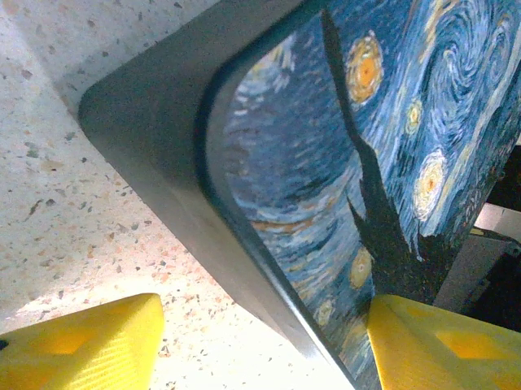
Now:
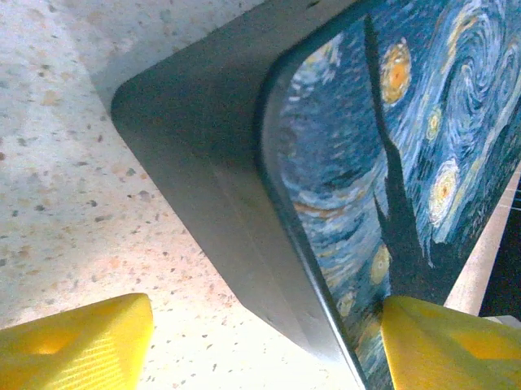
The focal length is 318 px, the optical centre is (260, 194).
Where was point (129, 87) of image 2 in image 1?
moved
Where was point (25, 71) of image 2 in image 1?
out of view
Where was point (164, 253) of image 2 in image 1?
[90, 24]
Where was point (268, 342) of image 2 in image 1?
hidden
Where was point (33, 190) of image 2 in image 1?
out of view
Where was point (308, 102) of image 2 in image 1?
moved
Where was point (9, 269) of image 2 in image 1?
out of view
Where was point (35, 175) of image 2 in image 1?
out of view
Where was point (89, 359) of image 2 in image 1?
on the gripper
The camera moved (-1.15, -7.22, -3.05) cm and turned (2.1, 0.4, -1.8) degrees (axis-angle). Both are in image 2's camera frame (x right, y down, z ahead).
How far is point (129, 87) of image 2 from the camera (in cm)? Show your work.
In image 1: it moved, so can't triangulate
Depth by eye ~ 9.2 cm
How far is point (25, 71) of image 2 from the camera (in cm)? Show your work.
In image 1: out of view, so can't triangulate
Depth by eye ~ 8.5 cm
